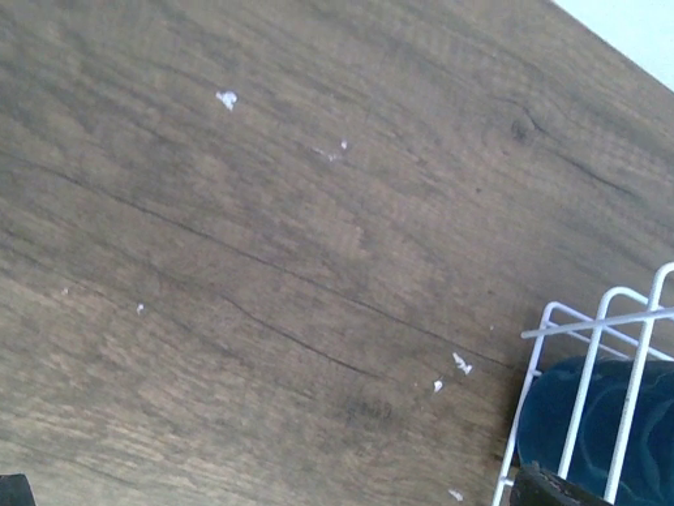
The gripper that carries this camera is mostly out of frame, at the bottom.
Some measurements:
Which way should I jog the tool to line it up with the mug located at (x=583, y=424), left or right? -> right
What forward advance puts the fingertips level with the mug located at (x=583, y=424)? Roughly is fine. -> about 12 centimeters
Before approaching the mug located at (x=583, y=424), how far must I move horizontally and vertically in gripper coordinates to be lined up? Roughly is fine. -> 15 centimeters right / 7 centimeters down
